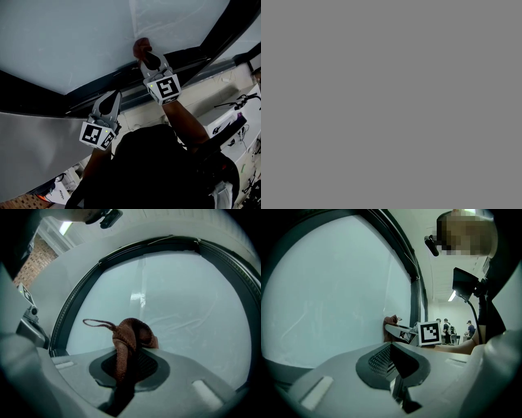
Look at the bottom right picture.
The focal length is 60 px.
The spot at pixel <394, 323> has a depth from the camera of 9.1 inches.
Comparing the spot at pixel <426, 312> and the spot at pixel <352, 262>, the smaller distance from the camera belongs to the spot at pixel <352, 262>.
Looking through the camera, the spot at pixel <370, 300> is about 8.8 inches away.
